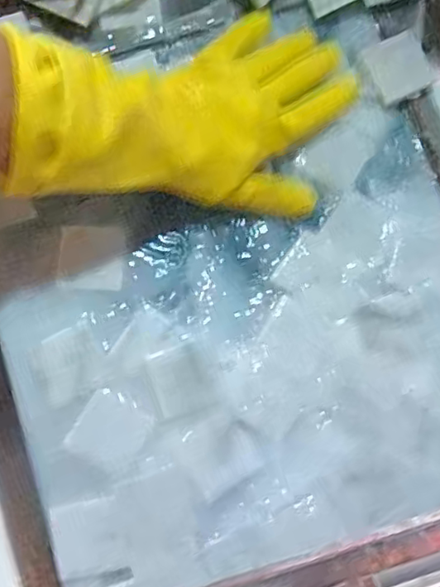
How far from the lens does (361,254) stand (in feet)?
1.532

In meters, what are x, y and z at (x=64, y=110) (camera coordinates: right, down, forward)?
(-0.092, -0.108, 0.349)

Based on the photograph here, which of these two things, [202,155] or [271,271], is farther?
[271,271]

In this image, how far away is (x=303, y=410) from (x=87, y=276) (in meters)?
0.194

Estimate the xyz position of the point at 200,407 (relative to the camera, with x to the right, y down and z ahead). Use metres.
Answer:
(-0.015, 0.085, 0.447)

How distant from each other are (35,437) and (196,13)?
0.362m

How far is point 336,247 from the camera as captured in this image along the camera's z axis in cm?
46.8

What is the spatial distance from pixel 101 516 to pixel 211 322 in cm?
16.1

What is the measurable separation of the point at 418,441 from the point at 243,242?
19.7 centimetres

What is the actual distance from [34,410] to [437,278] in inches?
12.65

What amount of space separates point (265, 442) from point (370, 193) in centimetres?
21.0

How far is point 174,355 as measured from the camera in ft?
1.480

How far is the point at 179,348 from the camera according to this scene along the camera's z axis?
451 millimetres

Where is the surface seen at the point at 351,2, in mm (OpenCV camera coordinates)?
(106, -236, 481)

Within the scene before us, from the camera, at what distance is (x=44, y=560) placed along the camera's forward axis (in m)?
0.426

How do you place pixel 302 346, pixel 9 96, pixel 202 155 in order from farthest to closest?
1. pixel 302 346
2. pixel 202 155
3. pixel 9 96

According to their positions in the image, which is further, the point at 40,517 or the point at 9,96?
the point at 40,517

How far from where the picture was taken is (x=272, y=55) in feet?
1.545

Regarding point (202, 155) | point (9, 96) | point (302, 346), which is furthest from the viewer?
point (302, 346)

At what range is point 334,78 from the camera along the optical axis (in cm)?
47.1

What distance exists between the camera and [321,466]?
17.35 inches

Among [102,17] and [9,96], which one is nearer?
[9,96]

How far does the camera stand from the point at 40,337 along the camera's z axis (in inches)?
17.60
